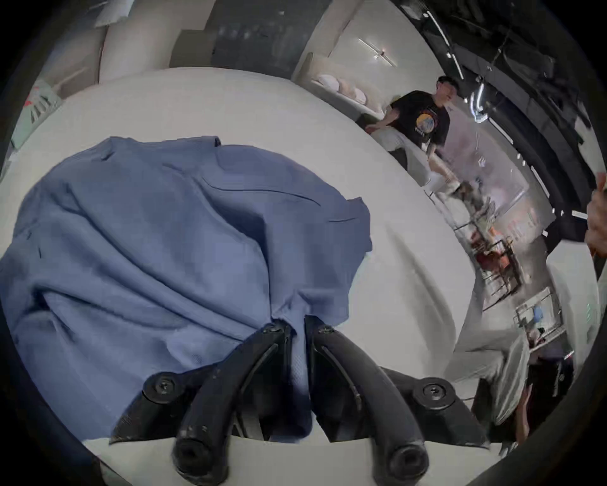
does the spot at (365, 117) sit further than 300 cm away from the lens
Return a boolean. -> false
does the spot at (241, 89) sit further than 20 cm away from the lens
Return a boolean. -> true
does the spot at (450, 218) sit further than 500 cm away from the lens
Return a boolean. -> false
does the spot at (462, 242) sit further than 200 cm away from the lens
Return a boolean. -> true
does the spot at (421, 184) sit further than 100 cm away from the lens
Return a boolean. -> true
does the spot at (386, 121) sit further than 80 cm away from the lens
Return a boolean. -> true
